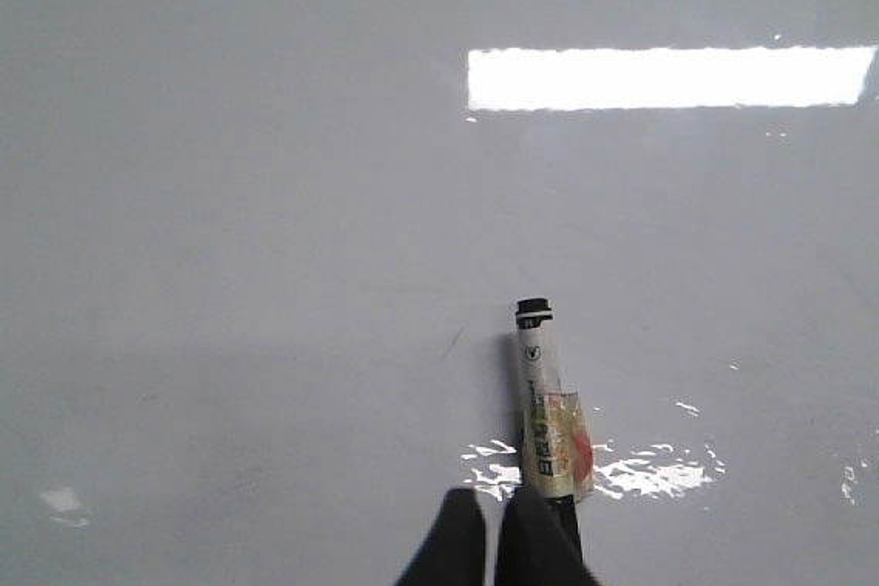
Given the gripper's current pointing direction, how far ahead of the fingertips is the whiteboard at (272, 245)? Tell me briefly.
Looks like 22 cm.
is it lined up with the whiteboard within 5 cm or not
Yes or no?
No
